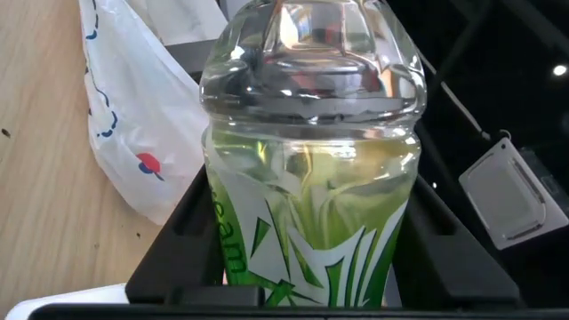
Of the two, the spot at pixel (492, 46) and the spot at pixel (73, 137), which is closest to the camera? The spot at pixel (73, 137).
If you measured from the camera, would the spot at pixel (169, 112) or the spot at pixel (489, 38) be closer? The spot at pixel (169, 112).
Of the spot at pixel (524, 251) and the spot at pixel (165, 150), which lies nearer to the camera? The spot at pixel (165, 150).
Would you say the spot at pixel (462, 125) lies more than 500 cm from where the camera is? No.
How much distance lies between the spot at pixel (492, 46) and the spot at pixel (524, 251), point to point? A rough figure will do. 166 cm.
